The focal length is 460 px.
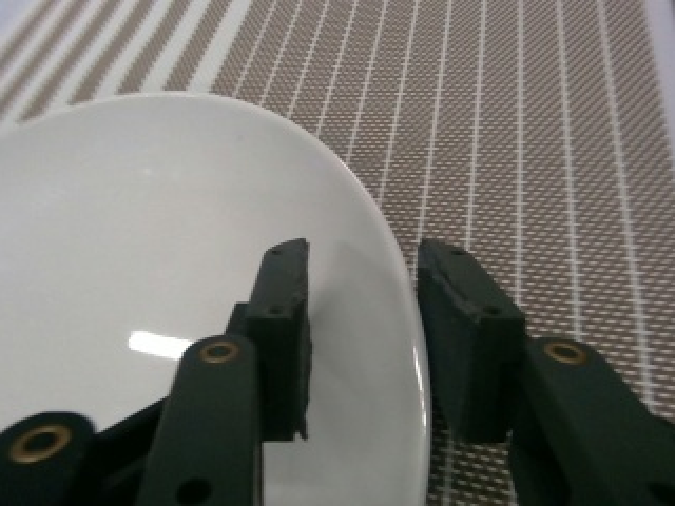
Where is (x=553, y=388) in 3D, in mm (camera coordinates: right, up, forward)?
(29, -18, 63)

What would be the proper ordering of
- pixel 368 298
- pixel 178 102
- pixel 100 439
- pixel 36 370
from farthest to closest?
pixel 178 102
pixel 36 370
pixel 368 298
pixel 100 439

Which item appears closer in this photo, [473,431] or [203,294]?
[473,431]

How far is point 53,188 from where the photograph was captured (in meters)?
0.16

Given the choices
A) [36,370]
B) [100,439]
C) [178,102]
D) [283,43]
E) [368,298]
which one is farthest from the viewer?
[283,43]

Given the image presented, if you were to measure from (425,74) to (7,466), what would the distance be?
0.509ft

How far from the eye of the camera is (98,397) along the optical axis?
12.1cm

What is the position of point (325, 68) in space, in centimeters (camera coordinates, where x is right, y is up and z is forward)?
(-0.4, 7.0, 17.2)

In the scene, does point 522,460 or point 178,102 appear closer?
point 522,460

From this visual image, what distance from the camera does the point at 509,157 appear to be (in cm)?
13.6

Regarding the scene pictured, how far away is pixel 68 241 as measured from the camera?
0.15m

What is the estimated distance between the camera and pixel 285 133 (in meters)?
0.13

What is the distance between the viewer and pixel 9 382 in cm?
12.9

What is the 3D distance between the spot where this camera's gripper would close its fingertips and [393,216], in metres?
0.03

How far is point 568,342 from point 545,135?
0.279 feet

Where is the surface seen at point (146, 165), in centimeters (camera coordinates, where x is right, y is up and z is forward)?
(-6.6, 3.0, 15.7)

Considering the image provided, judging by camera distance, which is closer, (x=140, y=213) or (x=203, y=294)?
(x=203, y=294)

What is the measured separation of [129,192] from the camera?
0.515ft

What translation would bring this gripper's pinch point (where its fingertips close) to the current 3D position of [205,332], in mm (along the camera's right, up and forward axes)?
(-39, -12, 5)

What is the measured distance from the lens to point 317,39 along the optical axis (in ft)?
0.60

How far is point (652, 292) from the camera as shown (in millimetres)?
109

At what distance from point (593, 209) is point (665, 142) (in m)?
0.03

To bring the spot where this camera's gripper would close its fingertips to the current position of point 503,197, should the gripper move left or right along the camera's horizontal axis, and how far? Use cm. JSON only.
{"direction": "right", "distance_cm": 4.1}

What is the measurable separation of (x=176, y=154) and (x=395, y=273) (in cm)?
10.1

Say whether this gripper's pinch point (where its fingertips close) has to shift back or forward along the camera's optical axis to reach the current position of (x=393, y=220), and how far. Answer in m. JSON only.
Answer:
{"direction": "forward", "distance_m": 0.020}

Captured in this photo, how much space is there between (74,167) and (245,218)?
7.1 centimetres

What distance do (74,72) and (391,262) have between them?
0.643 ft
